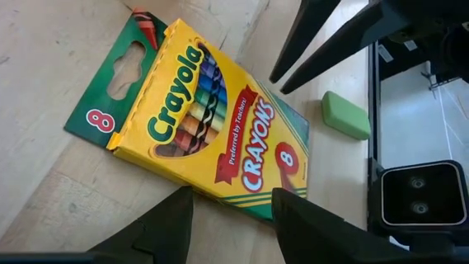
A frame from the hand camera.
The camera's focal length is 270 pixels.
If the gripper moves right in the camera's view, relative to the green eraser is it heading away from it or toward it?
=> toward it
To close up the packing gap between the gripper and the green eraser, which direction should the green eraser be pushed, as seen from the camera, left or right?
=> left
